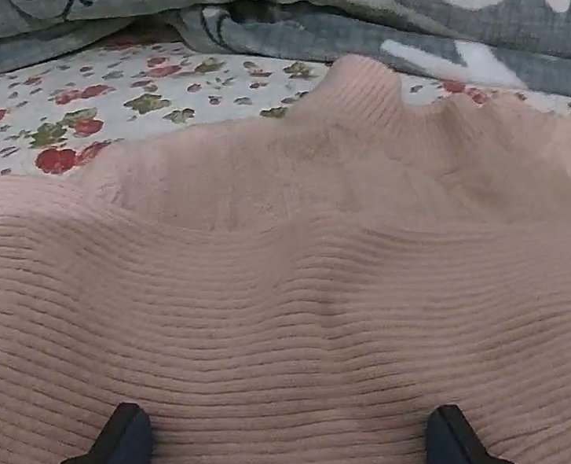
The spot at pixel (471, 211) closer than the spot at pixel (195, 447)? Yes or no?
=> no
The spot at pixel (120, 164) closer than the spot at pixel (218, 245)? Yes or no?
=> no
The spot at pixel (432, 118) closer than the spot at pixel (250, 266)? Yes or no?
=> no
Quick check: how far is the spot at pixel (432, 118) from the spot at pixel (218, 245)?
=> 14 cm
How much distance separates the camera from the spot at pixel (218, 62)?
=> 31 cm
